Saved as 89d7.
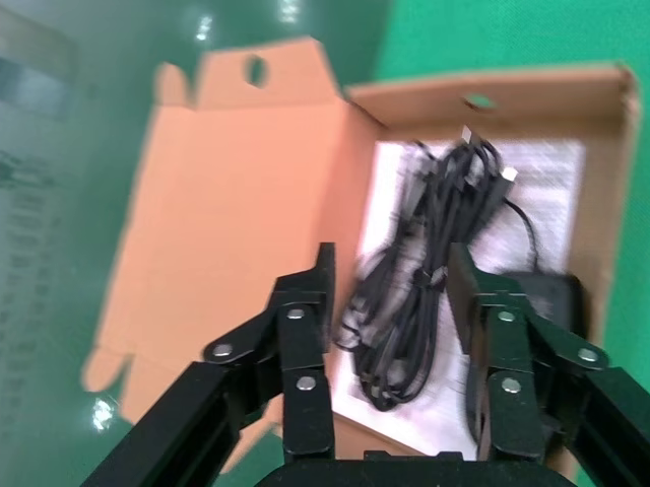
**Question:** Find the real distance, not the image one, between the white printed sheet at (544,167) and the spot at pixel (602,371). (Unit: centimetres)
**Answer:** approx. 18.3 centimetres

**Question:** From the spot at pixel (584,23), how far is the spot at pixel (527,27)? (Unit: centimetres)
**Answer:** approx. 3.4 centimetres

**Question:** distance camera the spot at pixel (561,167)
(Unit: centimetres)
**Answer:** approx. 24.1 centimetres

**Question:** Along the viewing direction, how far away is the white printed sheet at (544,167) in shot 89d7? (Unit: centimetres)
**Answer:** approx. 24.7 centimetres

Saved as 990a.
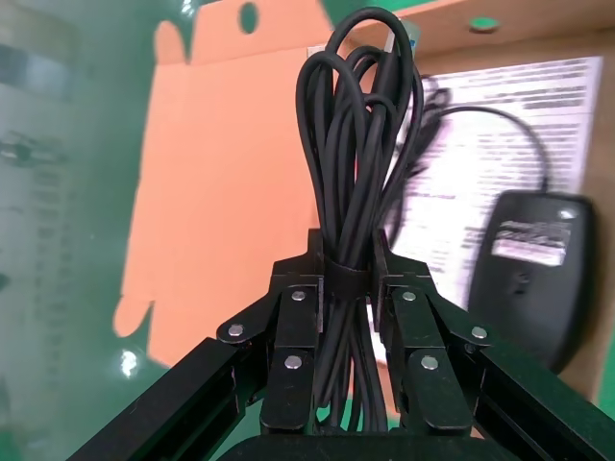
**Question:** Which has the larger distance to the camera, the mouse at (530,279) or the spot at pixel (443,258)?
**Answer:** the spot at pixel (443,258)

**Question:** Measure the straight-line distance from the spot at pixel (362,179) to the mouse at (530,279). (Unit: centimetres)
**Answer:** approx. 12.3 centimetres

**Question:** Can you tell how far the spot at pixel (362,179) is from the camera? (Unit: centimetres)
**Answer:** approx. 13.9 centimetres

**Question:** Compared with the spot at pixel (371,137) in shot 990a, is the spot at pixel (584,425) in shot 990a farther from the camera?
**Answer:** no

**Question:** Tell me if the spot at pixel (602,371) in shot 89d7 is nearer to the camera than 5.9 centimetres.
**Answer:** no

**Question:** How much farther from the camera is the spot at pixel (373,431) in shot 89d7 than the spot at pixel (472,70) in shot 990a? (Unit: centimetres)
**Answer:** 4.8 centimetres

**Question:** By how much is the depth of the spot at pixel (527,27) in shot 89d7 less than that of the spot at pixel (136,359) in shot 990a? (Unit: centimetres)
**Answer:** 25.7 centimetres

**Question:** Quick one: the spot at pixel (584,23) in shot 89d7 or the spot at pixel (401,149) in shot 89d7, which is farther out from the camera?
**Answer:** the spot at pixel (401,149) in shot 89d7

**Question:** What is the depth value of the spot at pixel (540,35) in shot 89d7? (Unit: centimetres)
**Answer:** approx. 26.1 centimetres

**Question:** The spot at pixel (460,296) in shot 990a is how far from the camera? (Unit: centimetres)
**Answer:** approx. 24.9 centimetres

